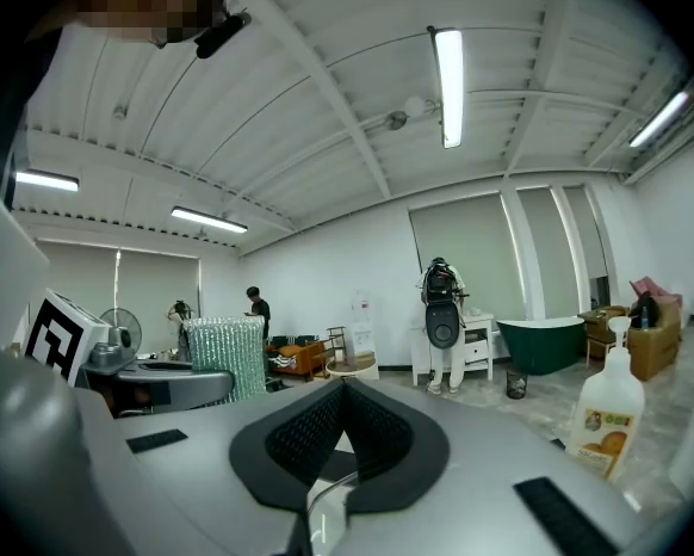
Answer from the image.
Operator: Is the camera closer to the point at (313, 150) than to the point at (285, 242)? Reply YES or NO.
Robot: YES
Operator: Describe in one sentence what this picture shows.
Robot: A wide-angle view from a gripper shows a large white room with several people, scattered furniture and a white pump bottle with an orange label on the right.
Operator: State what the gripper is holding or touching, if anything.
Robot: Nothing that can be seen.
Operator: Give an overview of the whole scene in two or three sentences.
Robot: A fisheye camera looks past grey and black gripper parts into a bright room with white walls, a ribbed ceiling and long tube lights. A person with a large black backpack stands near a white cabinet, while others stand further left near a fan and a roll of greenish bubble wrap. A dark green bathtub, brown seating and a white pump bottle are on the right.
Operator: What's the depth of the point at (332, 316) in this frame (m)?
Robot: 2.97
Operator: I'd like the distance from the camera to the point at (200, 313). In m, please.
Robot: 3.07
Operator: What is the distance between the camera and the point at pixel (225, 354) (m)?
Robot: 0.15
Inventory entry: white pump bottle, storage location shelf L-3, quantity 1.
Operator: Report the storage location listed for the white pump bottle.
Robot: Shelf L-3
